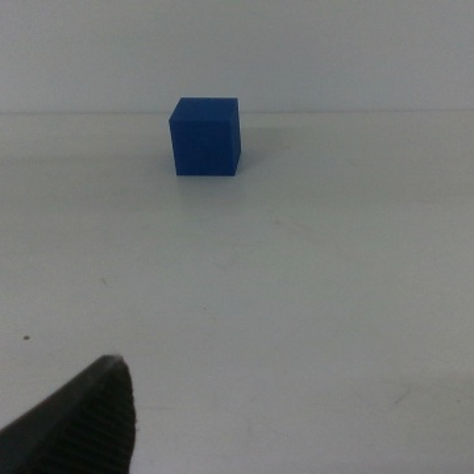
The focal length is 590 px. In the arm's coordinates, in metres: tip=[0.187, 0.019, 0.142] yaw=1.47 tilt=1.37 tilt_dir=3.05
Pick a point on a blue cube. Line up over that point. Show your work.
Blue cube: pixel (206, 136)
Spot straight below the gripper: below the picture
Error right in the picture ≈ -0.074 m
Error up in the picture ≈ 0.383 m
Picture right, in the arm's axes = (cos(yaw), sin(yaw)) = (cos(1.47), sin(1.47)) = (0.101, 0.995)
Picture up, in the arm's axes = (-sin(yaw), cos(yaw)) = (-0.995, 0.101)
Move = error right × picture right + error up × picture up = -0.074 × (0.101, 0.995) + 0.383 × (-0.995, 0.101) = (-0.389, -0.035) m
New position = tip + move = (0.187, 0.019) + (-0.389, -0.035) = (-0.202, -0.016) m
Length of the move = √((-0.389)² + (-0.035)²) = 0.391 m
Lined up before the move (within 0.02 m)? 0.391 ≥ 0.02, so no
